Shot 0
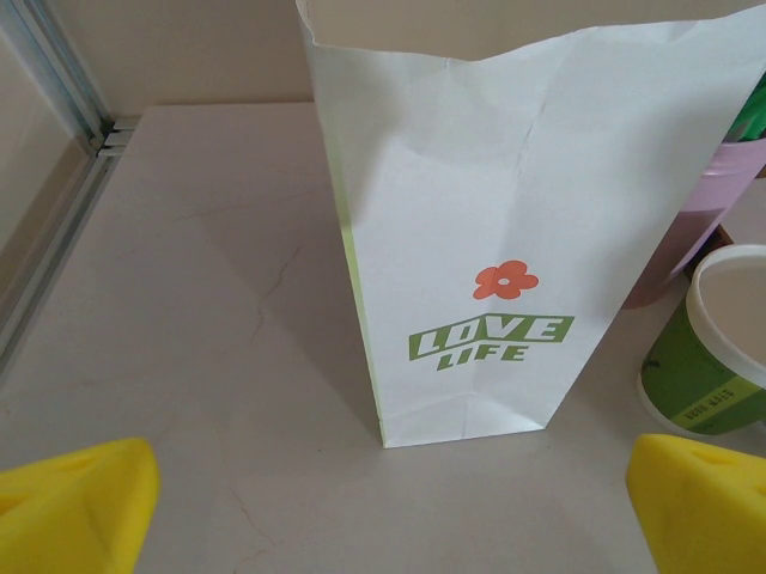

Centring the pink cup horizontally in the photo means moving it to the left.
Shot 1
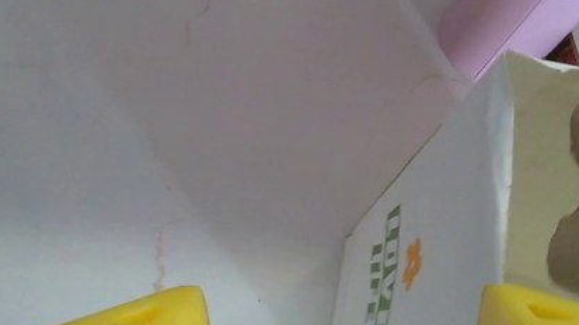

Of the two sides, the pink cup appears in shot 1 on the right.
